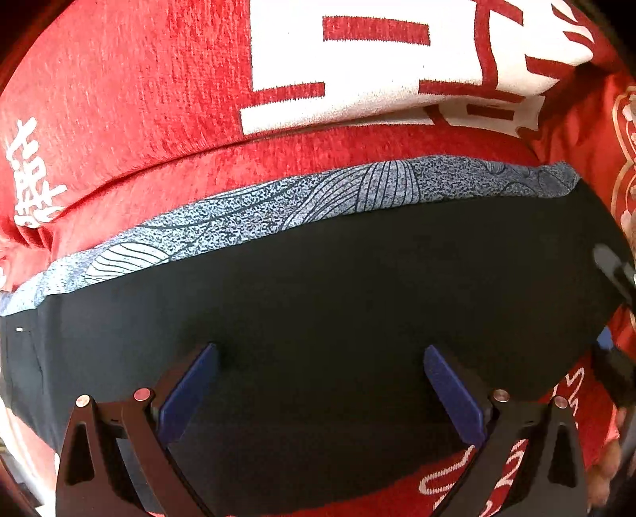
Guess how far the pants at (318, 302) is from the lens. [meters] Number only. 0.113
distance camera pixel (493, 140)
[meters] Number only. 0.175
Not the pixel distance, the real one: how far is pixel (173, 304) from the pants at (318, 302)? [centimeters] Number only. 7.9
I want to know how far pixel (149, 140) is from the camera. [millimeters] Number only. 125
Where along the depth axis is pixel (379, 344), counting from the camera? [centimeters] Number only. 10.6
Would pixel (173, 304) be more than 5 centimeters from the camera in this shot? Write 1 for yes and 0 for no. 1
